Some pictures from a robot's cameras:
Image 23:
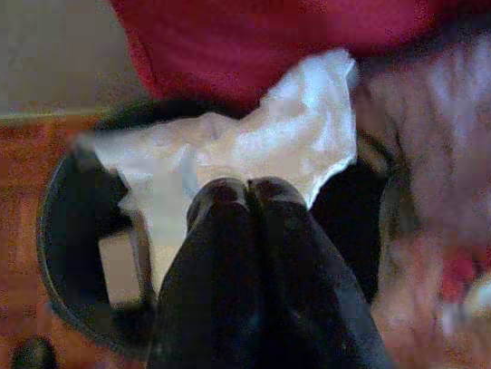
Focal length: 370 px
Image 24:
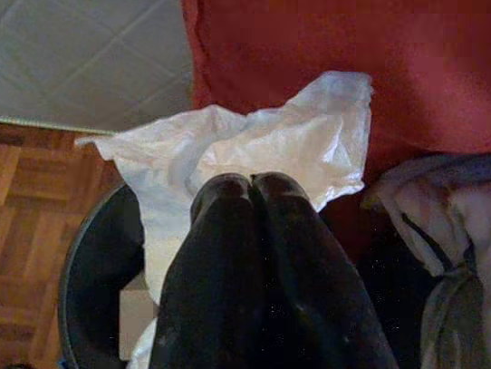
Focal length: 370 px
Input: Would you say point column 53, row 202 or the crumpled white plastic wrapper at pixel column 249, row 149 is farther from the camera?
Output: Point column 53, row 202.
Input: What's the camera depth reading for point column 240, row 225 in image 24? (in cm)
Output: Around 6.6 centimetres.
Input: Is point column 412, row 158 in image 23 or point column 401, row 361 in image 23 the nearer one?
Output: Point column 401, row 361 in image 23.
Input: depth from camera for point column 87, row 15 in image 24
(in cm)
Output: Around 42.6 centimetres.
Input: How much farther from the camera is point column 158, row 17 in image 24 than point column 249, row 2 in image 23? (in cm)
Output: 18.3 centimetres.
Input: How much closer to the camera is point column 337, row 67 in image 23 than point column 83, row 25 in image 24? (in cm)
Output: 14.7 centimetres.
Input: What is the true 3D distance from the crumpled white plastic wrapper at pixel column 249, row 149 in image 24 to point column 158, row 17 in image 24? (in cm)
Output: Around 36.4 centimetres.
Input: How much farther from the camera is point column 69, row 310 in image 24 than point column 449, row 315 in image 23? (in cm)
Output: 9.5 centimetres.
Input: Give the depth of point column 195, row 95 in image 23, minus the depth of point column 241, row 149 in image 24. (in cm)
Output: 26.7 centimetres.
